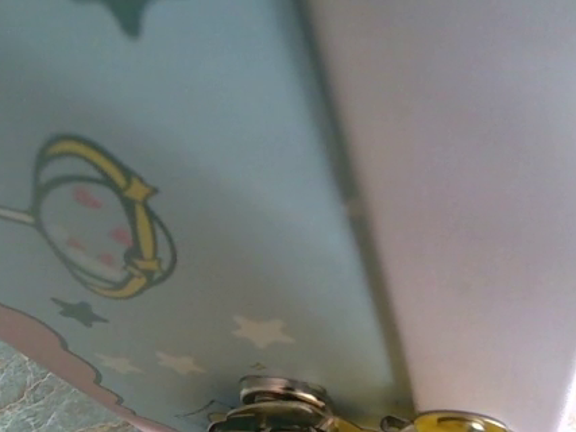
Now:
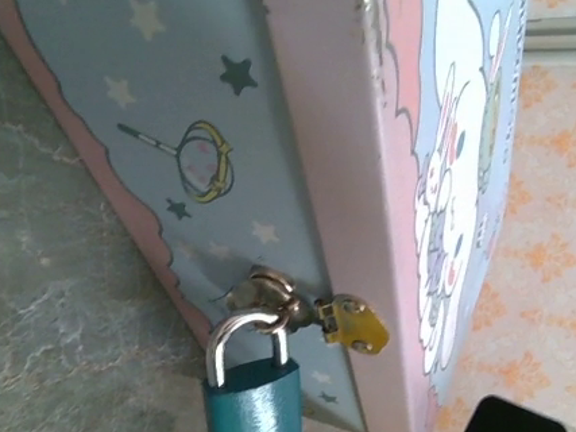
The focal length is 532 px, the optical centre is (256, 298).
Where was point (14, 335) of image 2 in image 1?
out of view
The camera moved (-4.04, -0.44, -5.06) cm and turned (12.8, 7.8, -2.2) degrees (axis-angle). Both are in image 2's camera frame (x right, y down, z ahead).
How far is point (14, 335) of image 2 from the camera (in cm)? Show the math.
In image 1: out of view, so can't triangulate
Depth ≈ 11.7 cm
